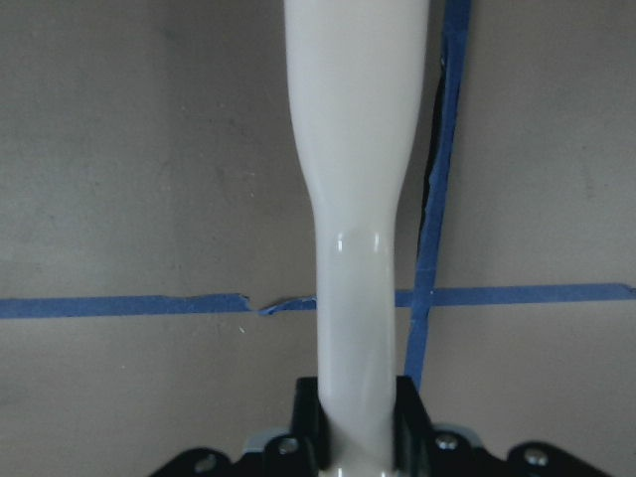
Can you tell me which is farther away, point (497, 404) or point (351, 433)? Point (497, 404)
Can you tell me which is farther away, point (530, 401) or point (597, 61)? Point (530, 401)
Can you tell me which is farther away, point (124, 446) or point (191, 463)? Point (124, 446)
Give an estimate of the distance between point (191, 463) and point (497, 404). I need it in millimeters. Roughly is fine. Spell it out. Two hundred two millimetres
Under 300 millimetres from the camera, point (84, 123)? Yes
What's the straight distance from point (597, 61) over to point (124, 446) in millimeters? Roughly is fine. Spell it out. Two hundred eighty-nine millimetres
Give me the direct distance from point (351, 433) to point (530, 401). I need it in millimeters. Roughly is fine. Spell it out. One hundred sixty-four millimetres
